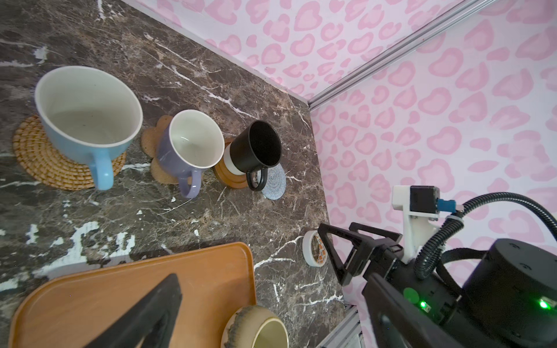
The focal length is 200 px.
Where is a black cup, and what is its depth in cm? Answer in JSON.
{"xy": [254, 161], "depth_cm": 35.7}
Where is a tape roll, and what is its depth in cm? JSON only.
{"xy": [310, 235], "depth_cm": 55.0}
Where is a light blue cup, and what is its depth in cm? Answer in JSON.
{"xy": [88, 105], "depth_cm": 25.2}
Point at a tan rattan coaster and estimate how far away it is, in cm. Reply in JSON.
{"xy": [45, 163], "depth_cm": 24.0}
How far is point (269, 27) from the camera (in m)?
0.495
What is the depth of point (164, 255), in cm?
30.9
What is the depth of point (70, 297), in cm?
22.9
